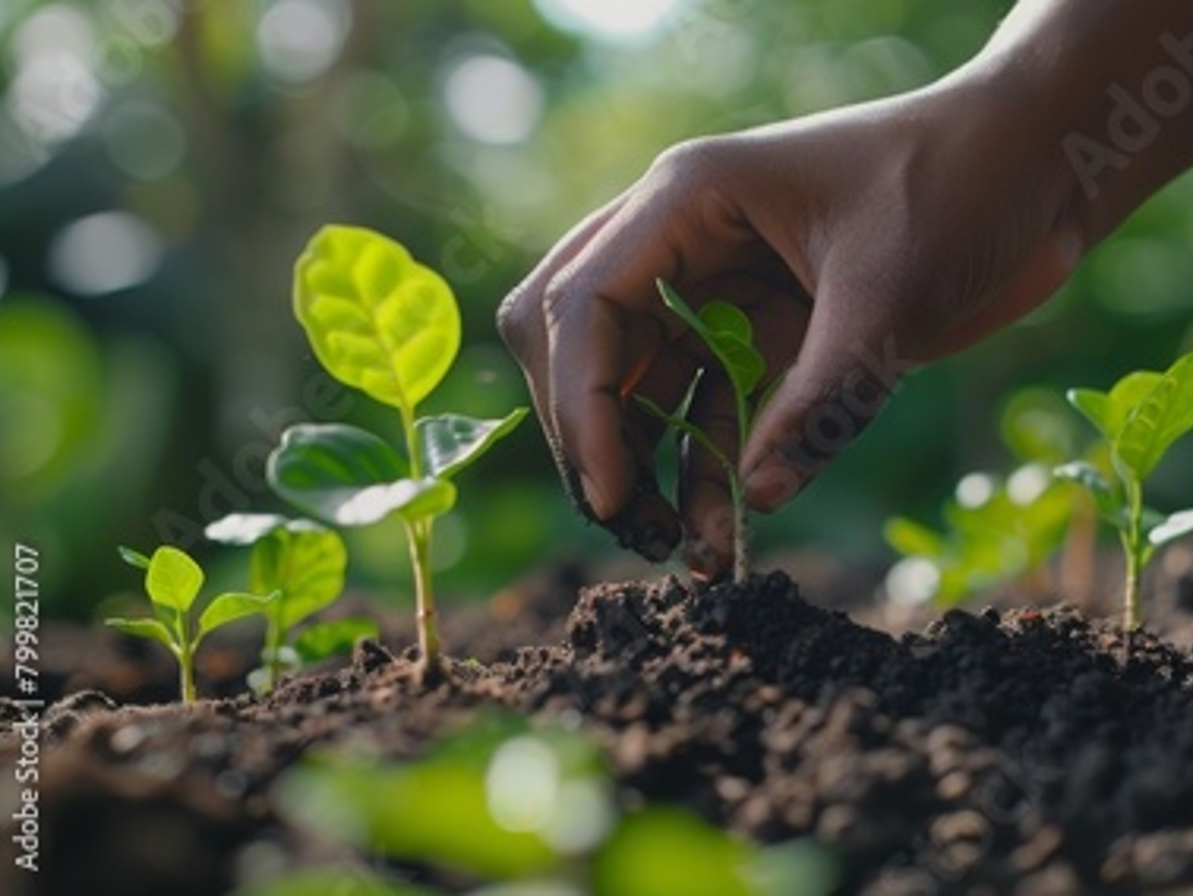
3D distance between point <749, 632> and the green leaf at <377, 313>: 0.146 m
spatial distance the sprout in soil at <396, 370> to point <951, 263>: 0.194 m
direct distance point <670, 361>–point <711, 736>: 0.246 m
